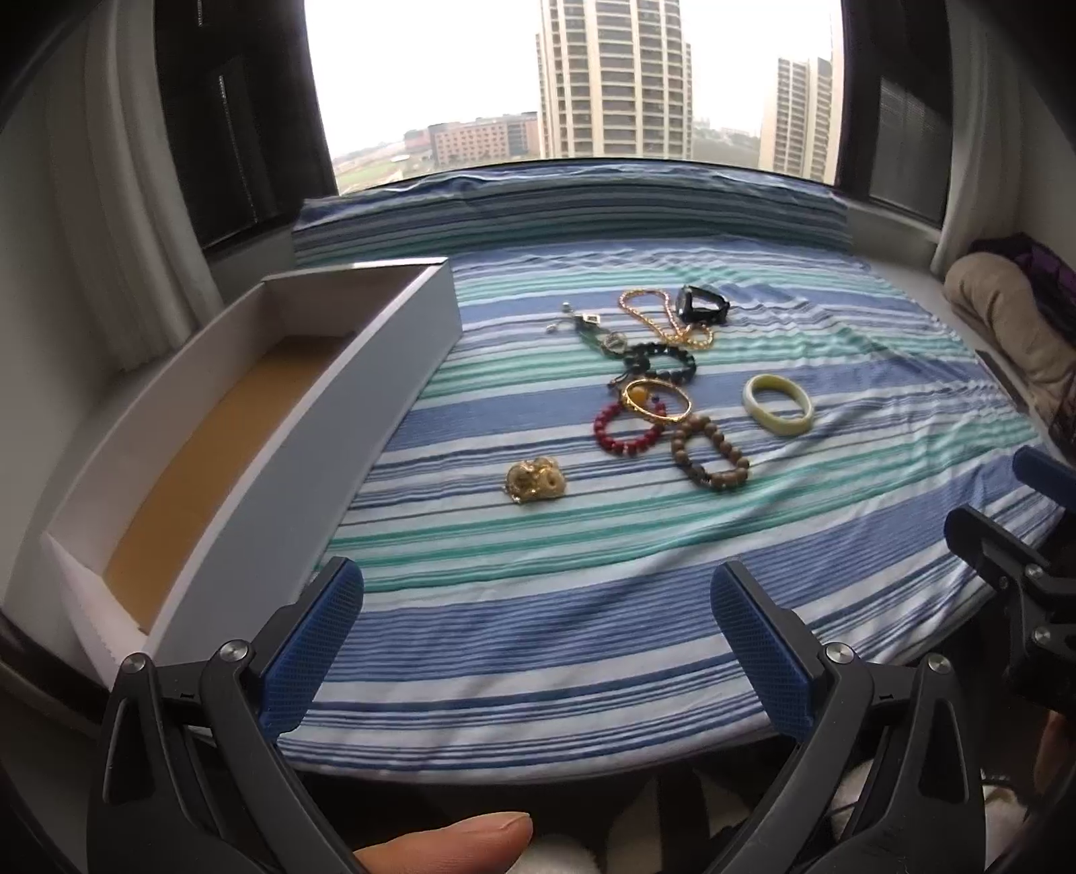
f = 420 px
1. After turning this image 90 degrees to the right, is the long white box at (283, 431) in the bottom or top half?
Top
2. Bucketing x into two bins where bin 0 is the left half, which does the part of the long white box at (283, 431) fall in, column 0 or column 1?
Column 0
